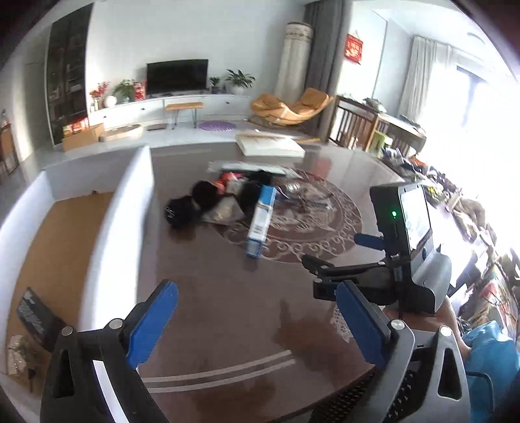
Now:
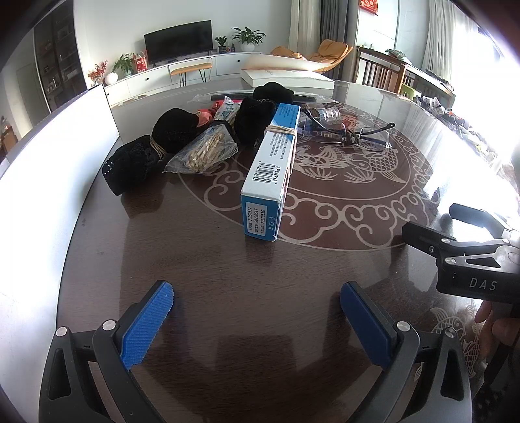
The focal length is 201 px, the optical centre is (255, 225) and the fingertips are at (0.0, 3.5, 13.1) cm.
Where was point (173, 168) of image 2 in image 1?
[206, 219]
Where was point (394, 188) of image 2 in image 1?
[325, 234]
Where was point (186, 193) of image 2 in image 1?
[212, 232]
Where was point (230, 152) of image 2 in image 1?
[239, 216]
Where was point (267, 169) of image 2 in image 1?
[258, 227]
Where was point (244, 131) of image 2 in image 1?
[245, 203]
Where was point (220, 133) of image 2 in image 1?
[233, 204]
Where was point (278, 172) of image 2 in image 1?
[262, 229]
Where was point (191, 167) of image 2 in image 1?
[218, 221]
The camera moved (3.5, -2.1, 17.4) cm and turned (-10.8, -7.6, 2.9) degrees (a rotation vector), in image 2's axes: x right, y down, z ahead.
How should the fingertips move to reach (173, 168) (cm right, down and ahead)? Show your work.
Match in image 1: (206, 219)
Lens distortion: too large to triangulate
Depth by eye ≈ 16.1 cm
Right of the camera ≈ -7.2 cm
Down from the camera ≈ -5.0 cm
Offset = (right, down, depth) - fingertips = (-7.2, -5.0, 16.1) - (0.0, 3.5, 13.1) = (-7.2, -8.5, 3.0) cm
Would closing now pinch that exact spot? no
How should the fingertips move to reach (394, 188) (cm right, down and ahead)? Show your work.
Match in image 1: (325, 234)
Lens distortion: too large to triangulate
Depth by eye ≈ 17.2 cm
Right of the camera ≈ 14.7 cm
Down from the camera ≈ -3.9 cm
Offset = (right, down, depth) - fingertips = (14.7, -3.9, 17.2) - (0.0, 3.5, 13.1) = (14.7, -7.4, 4.1) cm
Would closing now pinch that exact spot? no
